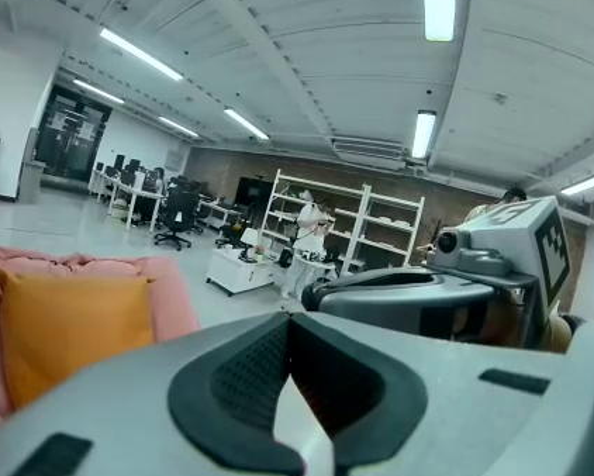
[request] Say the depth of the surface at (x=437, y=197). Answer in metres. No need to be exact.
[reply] 3.7 meters.
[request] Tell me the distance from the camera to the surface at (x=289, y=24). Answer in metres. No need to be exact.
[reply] 1.5 meters.
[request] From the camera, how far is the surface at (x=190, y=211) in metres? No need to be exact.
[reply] 3.4 meters.
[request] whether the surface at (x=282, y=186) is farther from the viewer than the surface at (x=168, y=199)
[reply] Yes.
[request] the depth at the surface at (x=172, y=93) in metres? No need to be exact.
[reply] 3.4 meters.
